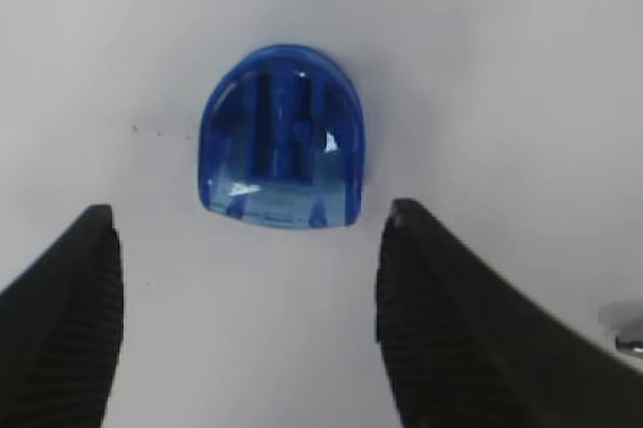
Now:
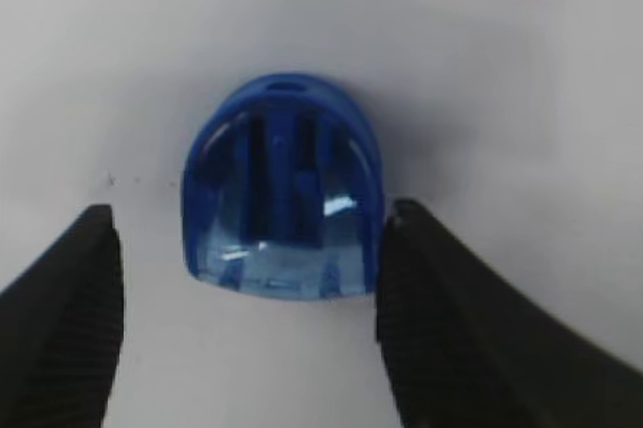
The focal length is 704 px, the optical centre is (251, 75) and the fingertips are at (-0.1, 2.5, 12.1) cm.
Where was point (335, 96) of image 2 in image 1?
[327, 62]
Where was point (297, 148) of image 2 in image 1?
[295, 100]
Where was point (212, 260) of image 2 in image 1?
[221, 195]
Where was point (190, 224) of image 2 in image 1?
[204, 167]
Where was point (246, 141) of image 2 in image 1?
[254, 91]
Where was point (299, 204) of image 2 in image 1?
[296, 148]
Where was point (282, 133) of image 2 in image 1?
[284, 86]
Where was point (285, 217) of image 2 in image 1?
[284, 158]
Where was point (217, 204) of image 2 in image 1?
[227, 149]
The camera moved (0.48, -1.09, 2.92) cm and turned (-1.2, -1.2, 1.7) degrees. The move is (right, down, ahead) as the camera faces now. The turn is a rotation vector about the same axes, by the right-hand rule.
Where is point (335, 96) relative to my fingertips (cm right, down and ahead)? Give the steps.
In image 1: (327, 62)
Lens distortion: small
With the camera's turn undone = (327, 62) rotated by (1.2, 1.2, -1.7) degrees = (341, 45)
Disparity in y = 45 - 96 = -51 px
Pixels from centre = 45 - 75 = -30 px
Depth = (focal length * move down - pixels from centre * move ahead) / disparity = (704 * (-1.09) - (-30) * 2.92) / (-51) = (-767.36 - (-87.6)) / (-51) = -679.76 / (-51) = 13.3 cm
Right of the camera = (x - centre x) * depth / focal length = (335 - 251) * 13.3 / 704 = 1.6 cm
Down from the camera = (y - centre y) * depth / focal length = (96 - 75) * 13.3 / 704 = 0.4 cm
From the fingertips = (right, down, depth) - fingertips = (1.6, 0.4, 13.3) - (-0.1, 2.5, 12.1) = (1.7, -2.1, 1.2) cm
Between the fingers? no
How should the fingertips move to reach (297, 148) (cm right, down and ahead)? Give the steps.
In image 1: (295, 100)
Lens distortion: small
With the camera's turn undone = (295, 100) rotated by (1.2, 1.2, -1.7) degrees = (310, 84)
Disparity in y = 84 - 148 = -64 px
Pixels from centre = 84 - 75 = 9 px
Depth = (focal length * move down - pixels from centre * move ahead) / disparity = (704 * (-1.09) - 9 * 2.92) / (-64) = (-767.36 - 26.28) / (-64) = -793.64 / (-64) = 12.4 cm
Right of the camera = (x - centre x) * depth / focal length = (297 - 251) * 12.4 / 704 = 0.8 cm
Down from the camera = (y - centre y) * depth / focal length = (148 - 75) * 12.4 / 704 = 1.3 cm
From the fingertips = (right, down, depth) - fingertips = (0.8, 1.3, 12.4) - (-0.1, 2.5, 12.1) = (0.9, -1.2, 0.3) cm
Between the fingers? maybe
